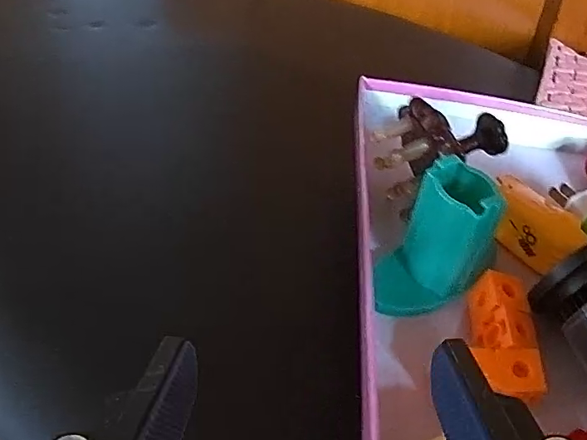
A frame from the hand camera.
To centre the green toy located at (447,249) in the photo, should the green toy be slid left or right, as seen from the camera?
left
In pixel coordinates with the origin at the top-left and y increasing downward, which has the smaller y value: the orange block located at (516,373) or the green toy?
the green toy
